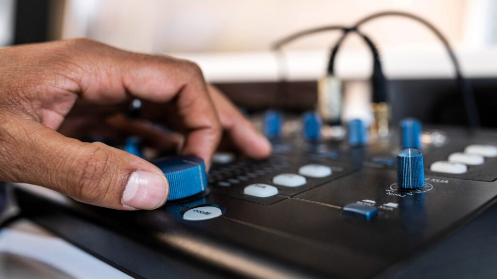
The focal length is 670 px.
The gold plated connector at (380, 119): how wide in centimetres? 1
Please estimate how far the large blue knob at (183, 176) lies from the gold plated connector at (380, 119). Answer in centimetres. 16
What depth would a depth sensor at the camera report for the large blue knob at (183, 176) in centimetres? 28
